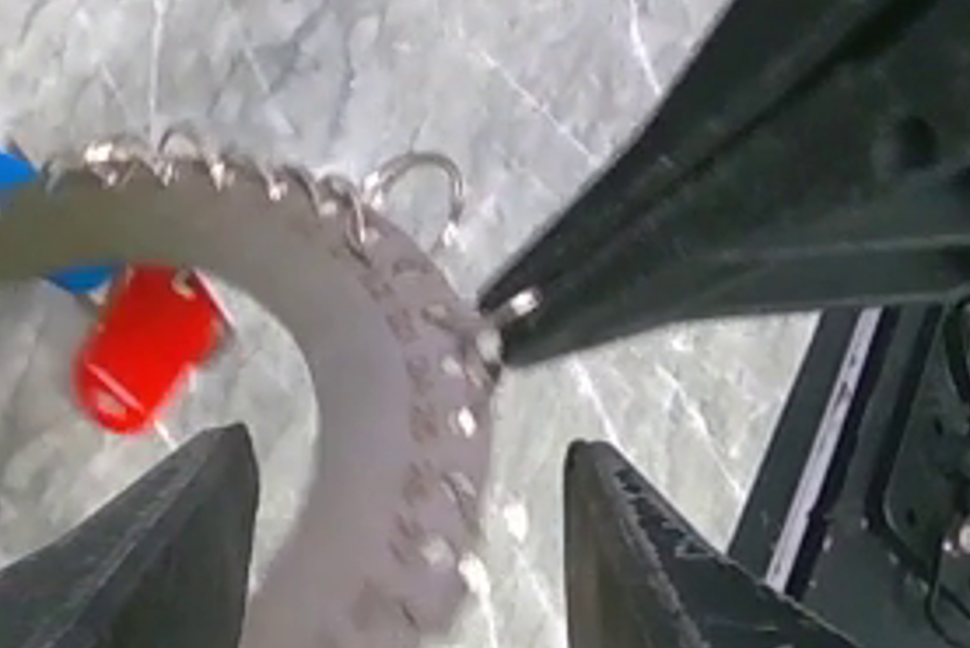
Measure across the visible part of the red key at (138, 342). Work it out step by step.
Actual size ≈ 2.3 cm
Edges: (101, 309), (180, 379)
Size in the image = √((180 - 101)² + (379 - 309)²) = 106 px
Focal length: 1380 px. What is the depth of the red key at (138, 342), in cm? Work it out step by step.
Depth = focal length × actual size / size in the image = 1380 × 2.3 / 106 = 29.9 cm
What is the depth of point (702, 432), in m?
0.432
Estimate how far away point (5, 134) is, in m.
0.313
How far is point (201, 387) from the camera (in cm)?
32.9
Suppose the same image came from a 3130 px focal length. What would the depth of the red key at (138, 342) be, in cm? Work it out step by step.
Depth = focal length × actual size / size in the image = 3130 × 2.3 / 106 = 67.9 cm
